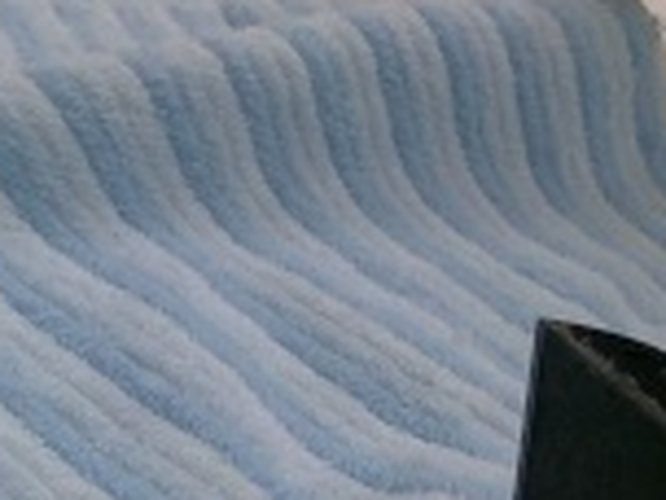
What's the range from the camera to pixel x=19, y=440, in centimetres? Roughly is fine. approximately 15 cm
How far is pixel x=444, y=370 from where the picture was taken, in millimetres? approximately 206 mm
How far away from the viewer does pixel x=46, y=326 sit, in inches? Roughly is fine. approximately 7 in
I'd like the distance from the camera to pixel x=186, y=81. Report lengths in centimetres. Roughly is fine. approximately 22 cm
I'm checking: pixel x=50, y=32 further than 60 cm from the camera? no
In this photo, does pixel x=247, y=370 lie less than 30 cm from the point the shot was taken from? yes
